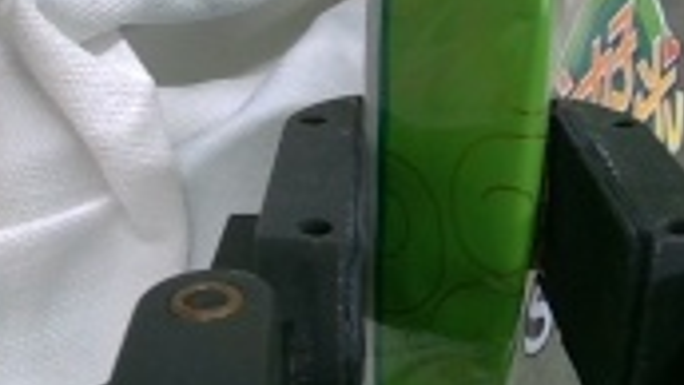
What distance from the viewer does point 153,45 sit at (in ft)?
0.486

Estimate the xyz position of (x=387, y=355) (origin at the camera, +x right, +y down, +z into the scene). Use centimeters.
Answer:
(0.5, 1.8, 9.6)

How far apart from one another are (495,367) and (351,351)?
0.018 m

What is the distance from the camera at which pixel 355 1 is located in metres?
0.187

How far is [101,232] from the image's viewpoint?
0.448 feet

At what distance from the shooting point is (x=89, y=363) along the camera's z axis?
13.0 cm

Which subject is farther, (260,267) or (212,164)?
(212,164)

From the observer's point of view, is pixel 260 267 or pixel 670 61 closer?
pixel 260 267

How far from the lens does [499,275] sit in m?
0.090

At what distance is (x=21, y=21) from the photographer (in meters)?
0.129

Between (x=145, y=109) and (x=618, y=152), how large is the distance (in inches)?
3.11

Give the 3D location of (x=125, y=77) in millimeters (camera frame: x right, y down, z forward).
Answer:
(-34, -18, 139)

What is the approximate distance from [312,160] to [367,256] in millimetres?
12

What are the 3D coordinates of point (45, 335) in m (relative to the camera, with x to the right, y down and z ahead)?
(-0.043, 0.021, 0.130)

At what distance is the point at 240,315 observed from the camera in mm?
73

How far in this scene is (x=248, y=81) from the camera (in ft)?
0.535

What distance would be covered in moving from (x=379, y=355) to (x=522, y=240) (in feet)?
0.069

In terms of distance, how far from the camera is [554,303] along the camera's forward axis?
0.097 m

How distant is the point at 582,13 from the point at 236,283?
6.5 centimetres

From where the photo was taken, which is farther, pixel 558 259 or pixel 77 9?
pixel 77 9
